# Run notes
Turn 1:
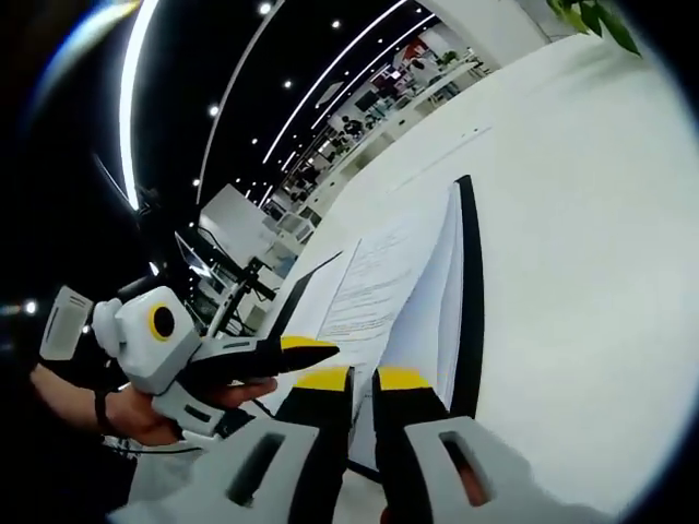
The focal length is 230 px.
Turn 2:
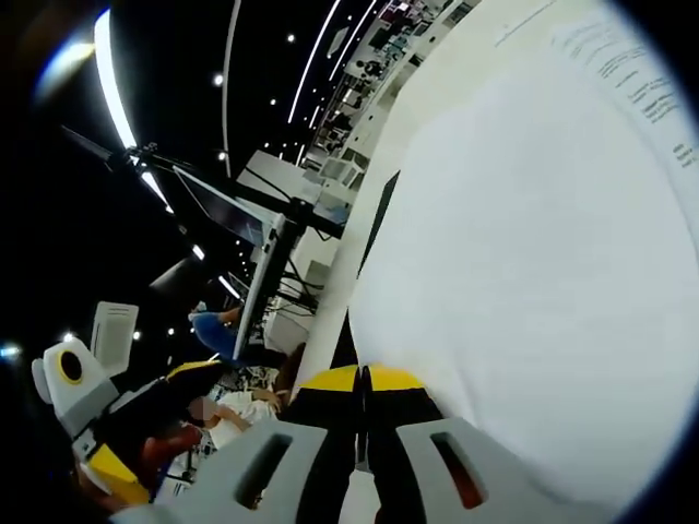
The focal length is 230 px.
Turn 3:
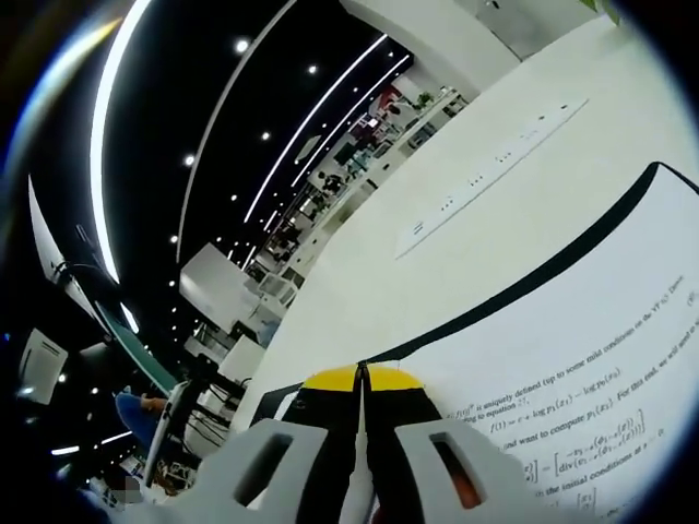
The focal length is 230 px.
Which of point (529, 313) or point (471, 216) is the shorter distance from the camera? Point (529, 313).
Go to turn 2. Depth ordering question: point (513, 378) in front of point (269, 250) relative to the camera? Yes.
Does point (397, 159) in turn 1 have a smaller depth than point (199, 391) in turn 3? No.
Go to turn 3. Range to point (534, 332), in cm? 6.8 centimeters.
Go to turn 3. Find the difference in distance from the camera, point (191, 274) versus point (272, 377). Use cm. 334.6 centimeters.
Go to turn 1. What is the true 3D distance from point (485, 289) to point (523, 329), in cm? 4.5 centimeters.
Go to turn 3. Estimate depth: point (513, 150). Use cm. 17.8 centimeters.
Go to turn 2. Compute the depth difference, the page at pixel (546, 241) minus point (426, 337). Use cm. -5.0 centimeters.
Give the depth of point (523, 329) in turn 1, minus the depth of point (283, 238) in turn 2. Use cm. -29.8 centimeters.
